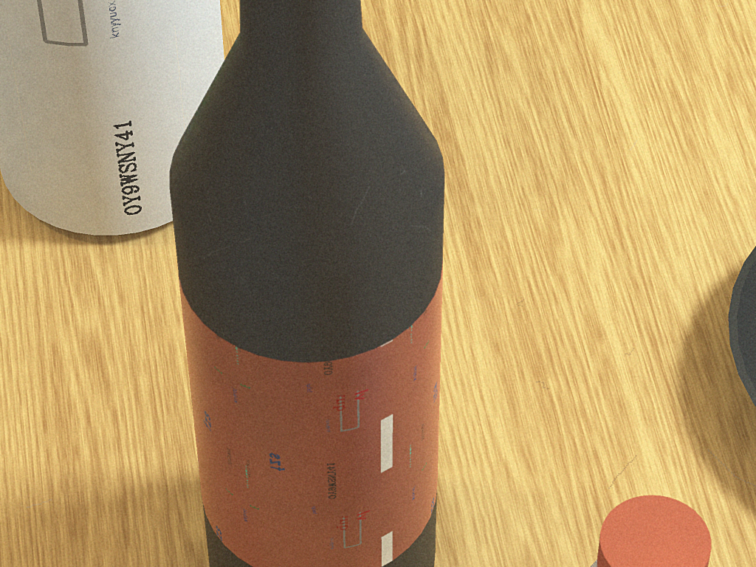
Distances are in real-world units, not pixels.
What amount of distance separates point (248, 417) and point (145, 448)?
0.148 metres

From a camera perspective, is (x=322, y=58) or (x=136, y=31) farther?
(x=136, y=31)

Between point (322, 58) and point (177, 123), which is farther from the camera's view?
point (177, 123)

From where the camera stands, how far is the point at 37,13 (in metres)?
0.790

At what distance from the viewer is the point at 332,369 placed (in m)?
0.652

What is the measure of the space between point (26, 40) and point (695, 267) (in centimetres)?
25.9

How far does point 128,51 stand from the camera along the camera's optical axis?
80.5 centimetres

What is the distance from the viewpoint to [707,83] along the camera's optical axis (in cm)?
93.2

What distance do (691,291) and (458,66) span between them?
0.473ft

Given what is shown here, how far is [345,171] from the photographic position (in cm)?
61.0

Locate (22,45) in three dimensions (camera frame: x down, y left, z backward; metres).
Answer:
(-0.082, 0.122, -0.806)

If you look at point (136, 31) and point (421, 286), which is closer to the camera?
point (421, 286)

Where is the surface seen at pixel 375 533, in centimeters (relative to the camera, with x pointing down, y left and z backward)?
(7.7, 0.1, -72.0)

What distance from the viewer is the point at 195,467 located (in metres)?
0.811

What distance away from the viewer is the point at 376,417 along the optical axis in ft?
2.218

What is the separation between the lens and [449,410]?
0.827m

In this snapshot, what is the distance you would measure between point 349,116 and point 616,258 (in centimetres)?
28.6

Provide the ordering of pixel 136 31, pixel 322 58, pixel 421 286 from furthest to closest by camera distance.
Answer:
pixel 136 31 → pixel 421 286 → pixel 322 58

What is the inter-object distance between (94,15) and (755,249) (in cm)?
24.8

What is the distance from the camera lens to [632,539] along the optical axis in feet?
2.072

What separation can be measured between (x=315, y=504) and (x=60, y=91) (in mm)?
199

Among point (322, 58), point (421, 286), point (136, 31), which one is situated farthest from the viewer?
point (136, 31)

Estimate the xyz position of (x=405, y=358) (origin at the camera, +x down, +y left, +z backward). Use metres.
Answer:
(0.021, -0.008, -0.666)
